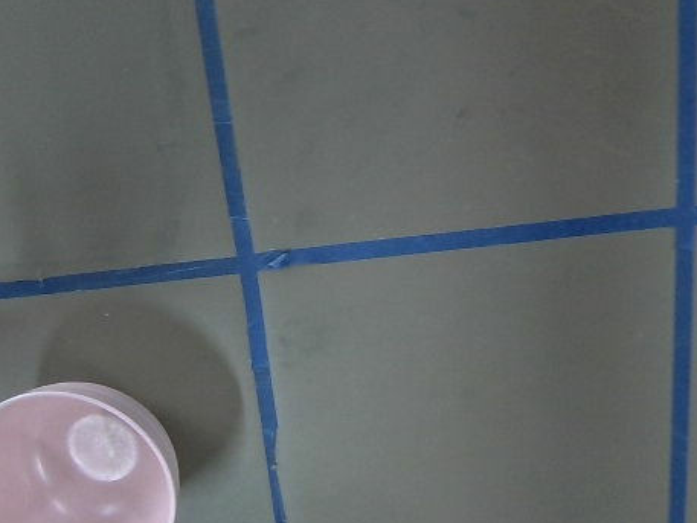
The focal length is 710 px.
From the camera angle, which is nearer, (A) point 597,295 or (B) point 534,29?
(B) point 534,29

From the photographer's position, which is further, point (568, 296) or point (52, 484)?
point (52, 484)

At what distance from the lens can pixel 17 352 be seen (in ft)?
1.340

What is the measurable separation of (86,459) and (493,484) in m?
0.246

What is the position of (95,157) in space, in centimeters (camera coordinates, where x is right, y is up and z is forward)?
(-13.5, 5.5, 38.0)

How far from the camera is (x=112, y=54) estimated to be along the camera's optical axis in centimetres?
36.8

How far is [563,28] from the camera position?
0.357 meters

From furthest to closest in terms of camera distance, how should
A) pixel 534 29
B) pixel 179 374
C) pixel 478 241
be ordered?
pixel 179 374
pixel 478 241
pixel 534 29

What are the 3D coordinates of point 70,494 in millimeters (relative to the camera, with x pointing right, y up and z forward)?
(-172, -145, 430)

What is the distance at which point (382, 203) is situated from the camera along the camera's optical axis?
1.245 feet

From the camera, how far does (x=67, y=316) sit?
402 millimetres

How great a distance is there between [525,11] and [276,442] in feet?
0.886

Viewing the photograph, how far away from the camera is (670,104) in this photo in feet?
1.190

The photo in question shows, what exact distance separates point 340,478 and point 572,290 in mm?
173

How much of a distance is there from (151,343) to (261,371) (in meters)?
0.065

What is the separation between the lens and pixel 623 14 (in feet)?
1.163

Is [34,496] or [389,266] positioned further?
[34,496]

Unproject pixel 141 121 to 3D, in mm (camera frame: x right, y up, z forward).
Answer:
(-109, 73, 375)

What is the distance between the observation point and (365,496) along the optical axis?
1.373 ft

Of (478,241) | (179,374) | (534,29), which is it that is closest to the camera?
(534,29)

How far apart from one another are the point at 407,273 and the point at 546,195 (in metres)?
0.083

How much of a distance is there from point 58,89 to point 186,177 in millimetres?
79

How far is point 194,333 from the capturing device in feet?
1.314
